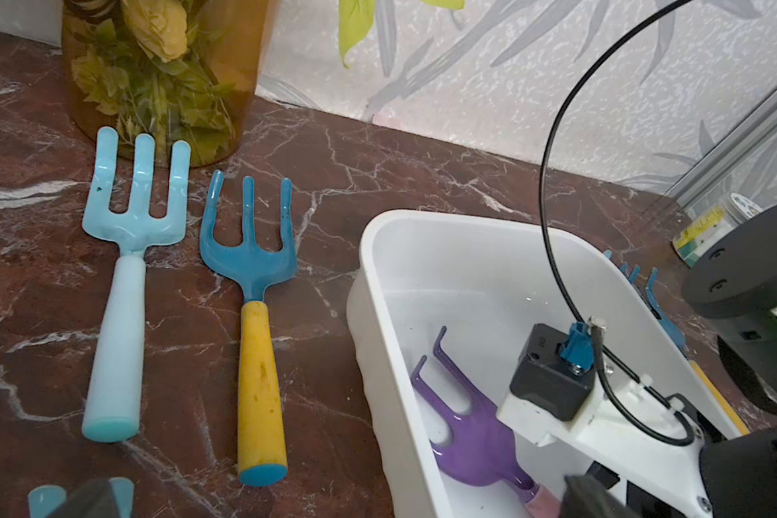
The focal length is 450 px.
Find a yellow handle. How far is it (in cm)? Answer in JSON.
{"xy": [263, 451], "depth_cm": 22.8}
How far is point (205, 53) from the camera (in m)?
0.332
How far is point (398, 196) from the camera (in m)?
0.455
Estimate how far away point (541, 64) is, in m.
0.568
